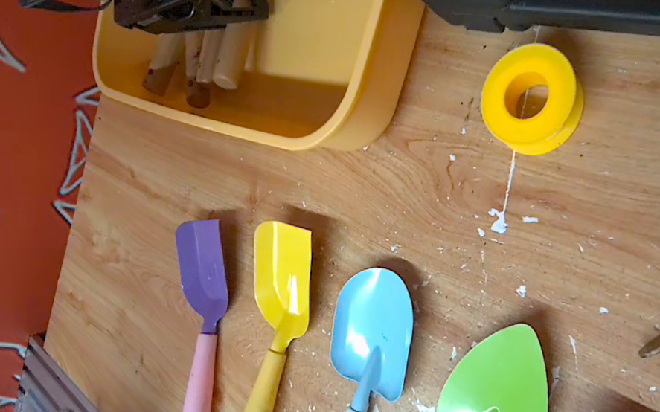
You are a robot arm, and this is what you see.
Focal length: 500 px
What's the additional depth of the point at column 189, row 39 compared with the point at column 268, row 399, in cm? 10.8
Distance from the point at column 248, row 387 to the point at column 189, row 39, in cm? 31.5
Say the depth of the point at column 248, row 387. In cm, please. 46.0
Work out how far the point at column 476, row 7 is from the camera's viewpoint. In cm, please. 30.7
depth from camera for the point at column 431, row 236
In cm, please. 35.5
